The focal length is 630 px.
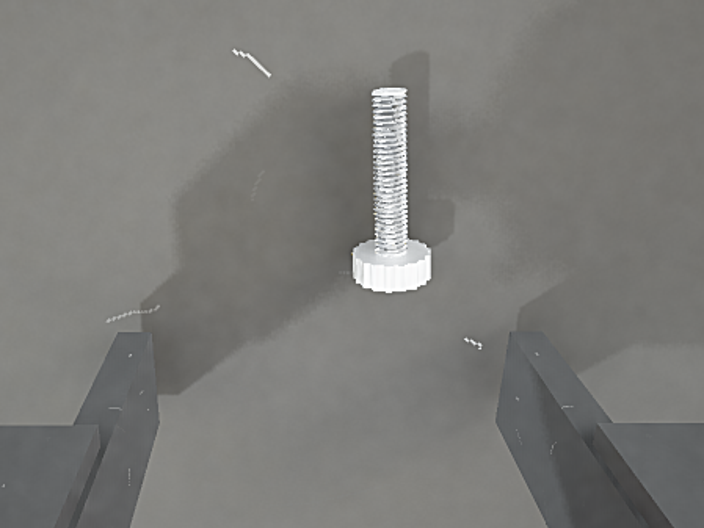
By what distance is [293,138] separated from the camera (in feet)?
0.378

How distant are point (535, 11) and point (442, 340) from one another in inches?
2.58

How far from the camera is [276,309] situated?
5.07 inches

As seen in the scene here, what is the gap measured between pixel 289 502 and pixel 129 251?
0.072 m

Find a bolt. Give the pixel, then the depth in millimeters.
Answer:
(391, 248), 115 millimeters

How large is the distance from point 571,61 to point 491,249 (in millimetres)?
37

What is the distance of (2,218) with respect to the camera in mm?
116

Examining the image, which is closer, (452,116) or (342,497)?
(452,116)

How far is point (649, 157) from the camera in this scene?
12.3 centimetres

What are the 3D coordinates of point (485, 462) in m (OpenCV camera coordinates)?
(0.031, 0.046, 0.149)

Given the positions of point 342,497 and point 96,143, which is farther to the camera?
point 342,497

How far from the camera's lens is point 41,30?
0.103 meters

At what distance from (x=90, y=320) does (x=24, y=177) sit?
0.032 m

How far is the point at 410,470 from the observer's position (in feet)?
0.487

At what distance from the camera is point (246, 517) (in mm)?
150

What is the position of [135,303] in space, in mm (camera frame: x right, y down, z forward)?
(-44, 8, 125)

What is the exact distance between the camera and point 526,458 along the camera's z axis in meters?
0.121
